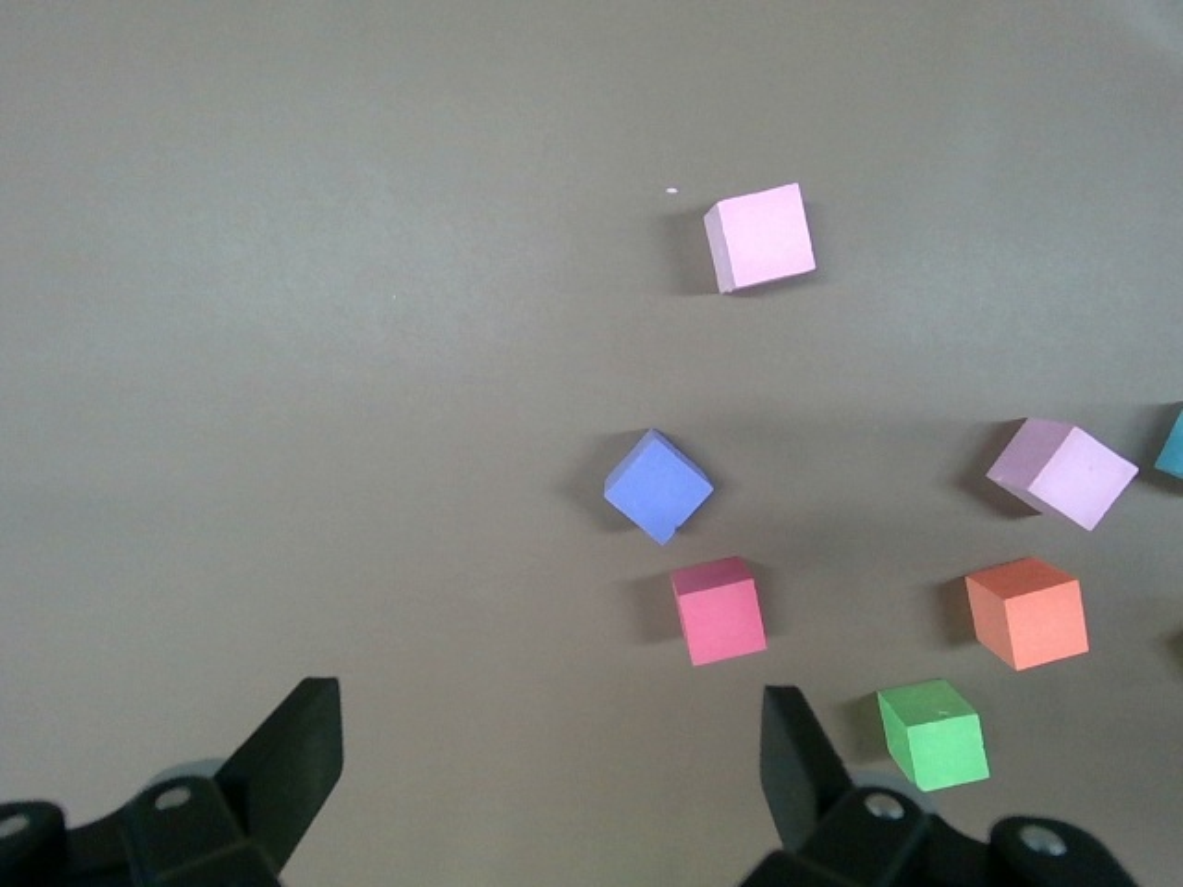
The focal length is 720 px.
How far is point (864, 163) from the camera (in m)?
0.560
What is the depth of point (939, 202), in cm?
56.5
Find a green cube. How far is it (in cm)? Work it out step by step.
Pixel: (930, 721)
Edges: (923, 682), (943, 785)
Span in pixels = sqrt((943 - 923)**2 + (785 - 682)**2) = 105 px
Physical span ~ 8.2 cm
Distance from the camera = focal length * physical span / span in pixels = 720 * 8.2 / 105 = 56.2 cm
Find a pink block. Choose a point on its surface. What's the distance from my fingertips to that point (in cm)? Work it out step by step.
Where the fingertips would meet: pixel (552, 722), depth ~ 16.4 cm
Pink block: pixel (716, 592), depth ~ 54.9 cm
Forward = object depth - fingertip depth = 54.9 - 16.4 = 38.5 cm
Right of the fingertips ~ 10.1 cm
Down from the fingertips ~ 4.6 cm
Distance = sqrt(forward**2 + right**2 + down**2) = sqrt(38.5**2 + 10.1**2 + 4.6**2) = 40.1 cm
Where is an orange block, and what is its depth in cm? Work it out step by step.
Pixel: (1024, 601)
Edges: (1016, 563), (1041, 663)
Span in pixels = sqrt((1041 - 1016)**2 + (663 - 563)**2) = 103 px
Physical span ~ 8.2 cm
Distance from the camera = focal length * physical span / span in pixels = 720 * 8.2 / 103 = 57.3 cm
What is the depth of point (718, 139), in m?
0.556
